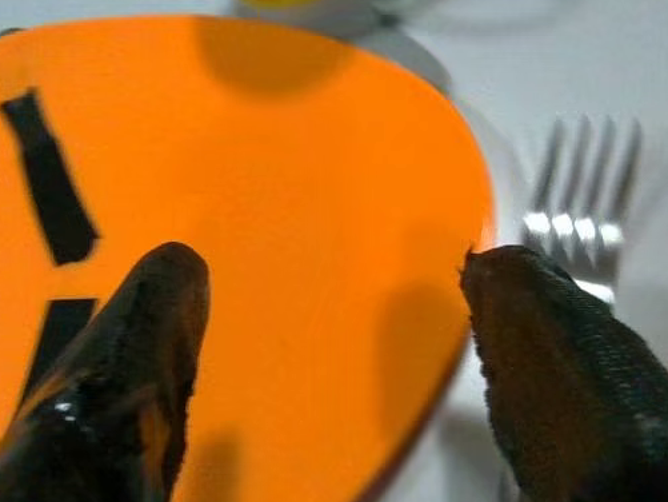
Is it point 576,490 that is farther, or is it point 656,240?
point 656,240

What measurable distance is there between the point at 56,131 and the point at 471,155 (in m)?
0.151

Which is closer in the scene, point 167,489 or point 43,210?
point 167,489

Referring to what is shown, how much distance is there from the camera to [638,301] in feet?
0.461

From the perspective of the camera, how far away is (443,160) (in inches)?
6.17

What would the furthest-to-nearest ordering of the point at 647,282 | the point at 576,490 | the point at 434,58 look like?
the point at 434,58, the point at 647,282, the point at 576,490

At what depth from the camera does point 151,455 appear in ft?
0.223

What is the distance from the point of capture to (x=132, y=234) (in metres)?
0.177

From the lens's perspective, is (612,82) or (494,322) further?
(612,82)

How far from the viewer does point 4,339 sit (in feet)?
0.546

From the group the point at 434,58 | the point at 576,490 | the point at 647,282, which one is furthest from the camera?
the point at 434,58

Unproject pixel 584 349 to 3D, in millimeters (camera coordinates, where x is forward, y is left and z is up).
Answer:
(68, -30, -12)

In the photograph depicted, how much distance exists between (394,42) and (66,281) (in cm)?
14.5

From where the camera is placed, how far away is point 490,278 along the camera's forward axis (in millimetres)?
92

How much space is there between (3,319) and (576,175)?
7.13 inches

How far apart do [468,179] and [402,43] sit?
7.8cm

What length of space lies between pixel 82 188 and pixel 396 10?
5.41 inches

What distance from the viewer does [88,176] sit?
0.191m

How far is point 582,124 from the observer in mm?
168

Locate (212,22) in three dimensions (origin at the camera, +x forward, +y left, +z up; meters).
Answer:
(0.193, 0.045, 0.084)

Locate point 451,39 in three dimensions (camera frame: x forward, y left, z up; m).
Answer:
(0.199, -0.043, 0.078)

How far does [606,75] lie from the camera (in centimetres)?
17.7

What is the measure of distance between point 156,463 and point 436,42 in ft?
0.582
